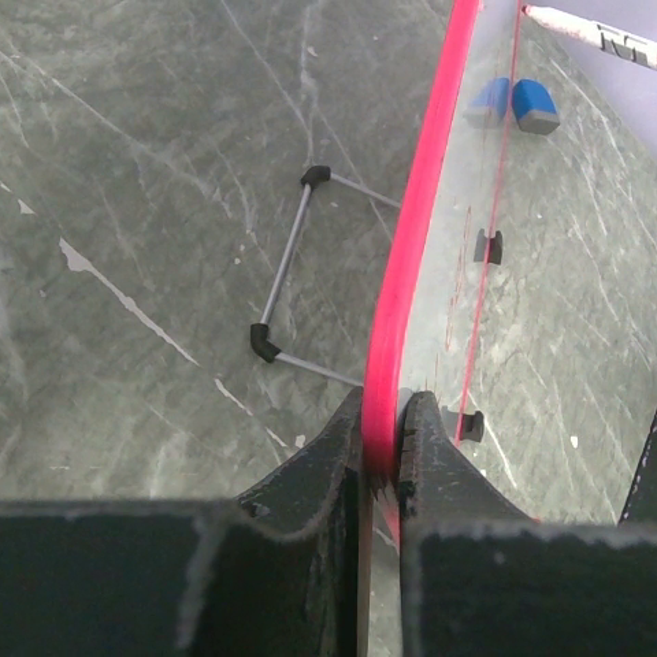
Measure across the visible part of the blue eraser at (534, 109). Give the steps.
True size ≈ 5.5 cm
Opposite edges: (524, 80), (542, 133)
Apparent size = √((542 - 524)² + (133 - 80)²) = 56 px
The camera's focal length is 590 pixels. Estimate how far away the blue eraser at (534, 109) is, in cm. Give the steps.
Distance = focal length · true size / apparent size = 590 · 5.5 / 56 = 57.9 cm
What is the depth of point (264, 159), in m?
0.407
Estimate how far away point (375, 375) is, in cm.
10.9
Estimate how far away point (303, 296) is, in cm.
38.9
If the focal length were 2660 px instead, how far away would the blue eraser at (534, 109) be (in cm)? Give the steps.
Distance = focal length · true size / apparent size = 2660 · 5.5 / 56 = 261.2 cm
